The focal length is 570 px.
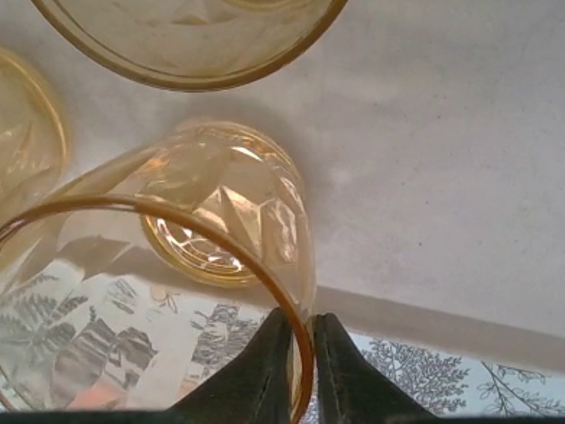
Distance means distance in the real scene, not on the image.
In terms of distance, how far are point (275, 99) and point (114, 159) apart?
60 millimetres

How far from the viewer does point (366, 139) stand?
0.638 ft

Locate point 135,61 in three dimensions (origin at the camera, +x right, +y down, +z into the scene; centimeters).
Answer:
(-3.0, -3.1, 12.0)

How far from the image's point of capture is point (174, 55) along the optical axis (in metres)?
0.12

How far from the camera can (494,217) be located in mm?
198

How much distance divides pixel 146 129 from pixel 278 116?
0.158 feet

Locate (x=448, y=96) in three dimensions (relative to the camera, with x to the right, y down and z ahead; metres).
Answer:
(0.054, -0.037, 0.184)

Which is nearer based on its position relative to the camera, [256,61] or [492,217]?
[256,61]

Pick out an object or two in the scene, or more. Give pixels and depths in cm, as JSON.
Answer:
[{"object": "pink tray", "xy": [539, 122], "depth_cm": 18.2}, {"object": "orange tumbler", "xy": [156, 288], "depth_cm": 21.4}]

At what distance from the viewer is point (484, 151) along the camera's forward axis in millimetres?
189

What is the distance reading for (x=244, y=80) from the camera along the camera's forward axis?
0.381ft

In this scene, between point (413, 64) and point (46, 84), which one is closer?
point (413, 64)

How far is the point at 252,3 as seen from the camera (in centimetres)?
18.0

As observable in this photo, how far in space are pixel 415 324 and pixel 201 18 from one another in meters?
0.14

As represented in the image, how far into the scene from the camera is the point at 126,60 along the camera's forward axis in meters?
0.12

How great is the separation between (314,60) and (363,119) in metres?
0.03

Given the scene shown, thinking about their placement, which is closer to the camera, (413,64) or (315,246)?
(413,64)

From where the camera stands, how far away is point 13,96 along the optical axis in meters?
0.19
